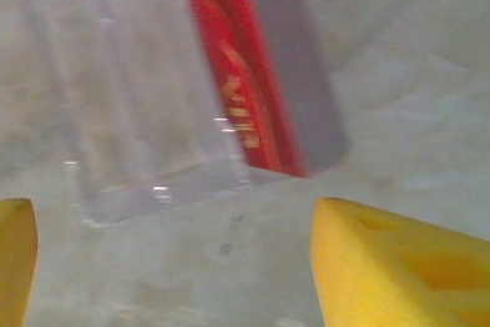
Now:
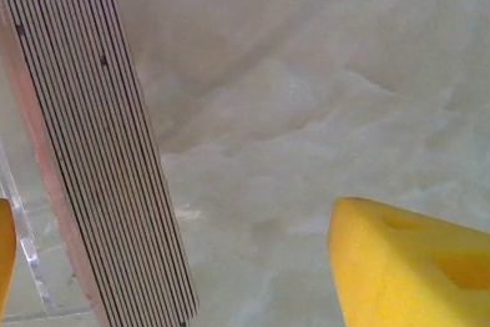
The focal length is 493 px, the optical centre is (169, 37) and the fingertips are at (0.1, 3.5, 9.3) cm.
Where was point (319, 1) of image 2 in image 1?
[399, 4]
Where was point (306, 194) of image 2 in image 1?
[414, 153]
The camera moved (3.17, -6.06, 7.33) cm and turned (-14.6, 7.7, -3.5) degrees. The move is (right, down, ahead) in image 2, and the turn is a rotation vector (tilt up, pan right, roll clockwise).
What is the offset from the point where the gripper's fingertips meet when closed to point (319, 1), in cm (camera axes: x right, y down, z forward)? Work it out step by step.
Same point in image 1: (399, 4)
Lens distortion: small
Without the rotation = (399, 4) rotated by (14.6, -7.7, 3.5) degrees = (336, -110)
Shift in y = -110 − 1 = -111 px
Pixels from centre = -110 − 37 = -147 px
Depth = (focal length × move down − pixels from centre × move ahead) ÷ shift = (493 × (-6.06) − (-147) × 7.33) ÷ (-111) = (-2987.58 − (-1077.51)) ÷ (-111) = -1910.07 ÷ (-111) = 17.2 cm
Right of the camera = (x − centre x) × depth ÷ focal length = (319 − 169) × 17.2 ÷ 493 = 5.2 cm
Down from the camera = (y − centre y) × depth ÷ focal length = (1 − 37) × 17.2 ÷ 493 = -1.3 cm
From the fingertips = (right, down, depth) − fingertips = (5.2, -1.3, 17.2) − (0.1, 3.5, 9.3) = (5.1, -4.8, 7.9) cm
If I closed now, would that point be between the fingertips? no
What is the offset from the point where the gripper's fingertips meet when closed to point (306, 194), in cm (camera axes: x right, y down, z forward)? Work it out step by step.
Same point in image 1: (414, 153)
Lens distortion: small
Without the rotation = (414, 153) rotated by (14.6, -7.7, 3.5) degrees = (327, 34)
Shift in y = 34 − 194 = -160 px
Pixels from centre = 34 − 37 = -3 px
Depth = (focal length × move down − pixels from centre × move ahead) ÷ shift = (493 × (-6.06) − (-3) × 7.33) ÷ (-160) = (-2987.58 − (-21.99)) ÷ (-160) = -2965.59 ÷ (-160) = 18.5 cm
Right of the camera = (x − centre x) × depth ÷ focal length = (306 − 169) × 18.5 ÷ 493 = 5.1 cm
Down from the camera = (y − centre y) × depth ÷ focal length = (194 − 37) × 18.5 ÷ 493 = 5.9 cm
From the fingertips = (right, down, depth) − fingertips = (5.1, 5.9, 18.5) − (0.1, 3.5, 9.3) = (5.0, 2.4, 9.2) cm
If I closed now, would that point be between the fingertips? no
